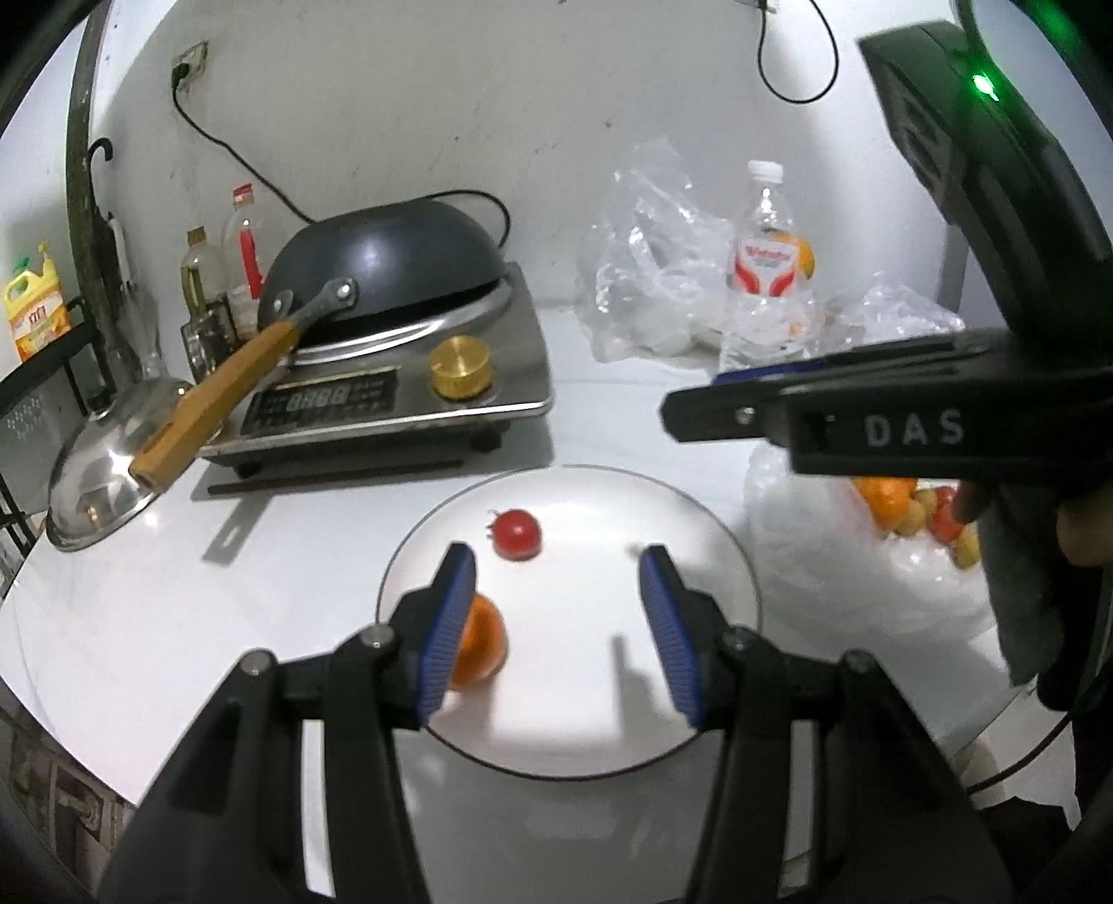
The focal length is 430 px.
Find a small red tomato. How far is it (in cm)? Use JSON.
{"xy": [518, 535], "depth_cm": 21.9}
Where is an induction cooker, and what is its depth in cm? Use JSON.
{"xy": [390, 397], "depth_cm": 26.3}
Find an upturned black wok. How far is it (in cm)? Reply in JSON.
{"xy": [390, 258], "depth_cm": 34.1}
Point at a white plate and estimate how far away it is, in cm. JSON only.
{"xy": [591, 731], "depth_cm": 14.5}
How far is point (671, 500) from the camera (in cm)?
23.0
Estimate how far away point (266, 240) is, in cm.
45.2
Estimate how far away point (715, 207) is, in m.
0.576
